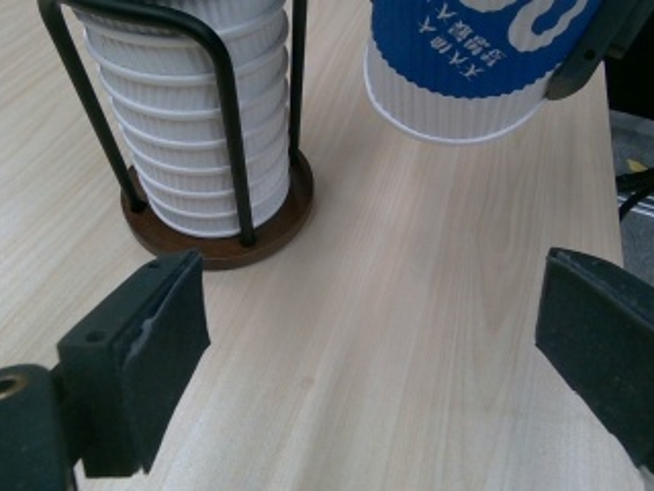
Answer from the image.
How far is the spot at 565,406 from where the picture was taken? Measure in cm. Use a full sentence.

The camera is separated from the spot at 565,406 by 20.4 cm.

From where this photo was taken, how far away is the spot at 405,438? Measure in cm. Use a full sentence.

The spot at 405,438 lies at roughly 19.0 cm from the camera.

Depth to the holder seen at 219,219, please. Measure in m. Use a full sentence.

From the viewpoint of this photo, the holder seen at 219,219 is 0.219 m away.

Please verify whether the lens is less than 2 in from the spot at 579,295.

No.

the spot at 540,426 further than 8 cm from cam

Yes.

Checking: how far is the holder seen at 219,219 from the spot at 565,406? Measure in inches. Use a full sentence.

The actual distance between the holder seen at 219,219 and the spot at 565,406 is close to 7.3 in.

